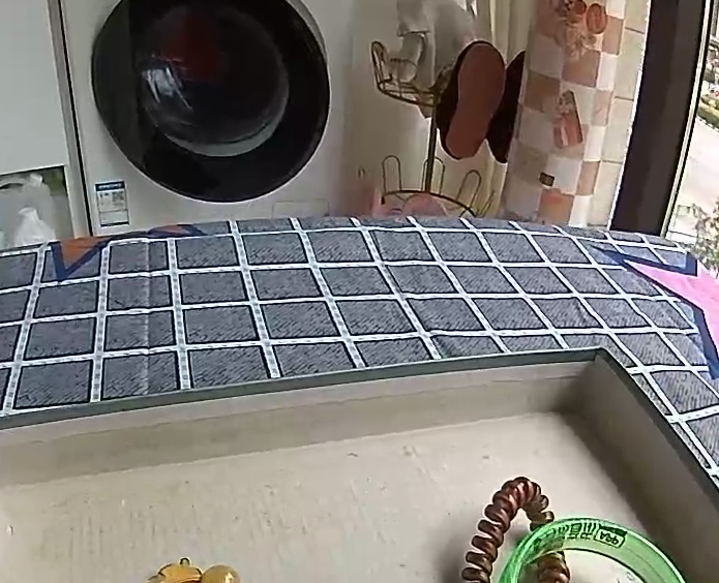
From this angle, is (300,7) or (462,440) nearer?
(462,440)

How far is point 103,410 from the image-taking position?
8.70 inches

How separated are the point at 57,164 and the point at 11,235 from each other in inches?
7.90

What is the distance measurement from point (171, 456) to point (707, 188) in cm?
130.4

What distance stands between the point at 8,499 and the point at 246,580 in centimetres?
10.1

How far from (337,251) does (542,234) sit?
0.560ft

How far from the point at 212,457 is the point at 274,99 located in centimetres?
104.6

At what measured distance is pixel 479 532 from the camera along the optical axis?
228mm

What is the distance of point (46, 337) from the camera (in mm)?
309

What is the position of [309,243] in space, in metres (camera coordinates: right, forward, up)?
(-0.031, 0.417, 0.031)

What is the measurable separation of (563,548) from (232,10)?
1134 millimetres

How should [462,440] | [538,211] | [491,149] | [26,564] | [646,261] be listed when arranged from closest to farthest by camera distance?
[26,564], [462,440], [646,261], [538,211], [491,149]

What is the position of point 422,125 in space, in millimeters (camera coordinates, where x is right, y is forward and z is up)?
(161, 1469, 389)

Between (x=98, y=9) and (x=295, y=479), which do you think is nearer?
(x=295, y=479)

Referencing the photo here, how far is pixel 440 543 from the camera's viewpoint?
0.222 metres

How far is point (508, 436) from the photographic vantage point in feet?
0.915

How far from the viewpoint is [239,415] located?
0.240 m

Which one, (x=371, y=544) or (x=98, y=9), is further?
(x=98, y=9)

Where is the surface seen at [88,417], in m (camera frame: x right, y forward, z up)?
(-0.100, 0.218, -0.045)

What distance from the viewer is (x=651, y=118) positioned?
3.719ft

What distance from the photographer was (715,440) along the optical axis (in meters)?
0.306

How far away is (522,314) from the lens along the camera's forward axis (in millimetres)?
381

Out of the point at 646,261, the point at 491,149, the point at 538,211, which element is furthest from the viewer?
the point at 491,149
